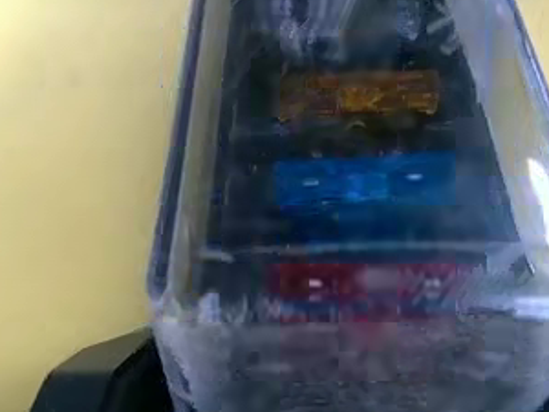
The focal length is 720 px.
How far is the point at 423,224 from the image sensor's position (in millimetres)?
66

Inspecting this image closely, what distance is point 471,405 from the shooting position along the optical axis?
0.066 m

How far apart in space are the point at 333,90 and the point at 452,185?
1.8 cm

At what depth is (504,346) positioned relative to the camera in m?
0.062

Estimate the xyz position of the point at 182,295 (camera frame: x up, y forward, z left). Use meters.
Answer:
(-0.008, 0.061, 0.008)

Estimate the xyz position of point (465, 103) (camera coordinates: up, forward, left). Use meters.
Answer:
(0.011, 0.079, -0.020)

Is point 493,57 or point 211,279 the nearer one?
point 211,279

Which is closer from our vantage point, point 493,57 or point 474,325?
point 474,325

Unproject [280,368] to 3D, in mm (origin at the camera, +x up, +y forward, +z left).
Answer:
(-14, 64, -1)

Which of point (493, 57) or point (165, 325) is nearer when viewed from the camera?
point (165, 325)

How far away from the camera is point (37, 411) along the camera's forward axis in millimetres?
68

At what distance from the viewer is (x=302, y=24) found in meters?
0.088

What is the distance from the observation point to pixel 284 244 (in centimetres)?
6.5

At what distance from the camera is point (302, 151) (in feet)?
0.242

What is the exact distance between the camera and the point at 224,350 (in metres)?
0.062

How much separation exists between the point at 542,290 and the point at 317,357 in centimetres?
2.0

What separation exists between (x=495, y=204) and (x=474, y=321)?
0.49 inches

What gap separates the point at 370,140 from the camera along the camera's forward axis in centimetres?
7.5

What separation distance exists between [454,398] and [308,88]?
0.118 feet
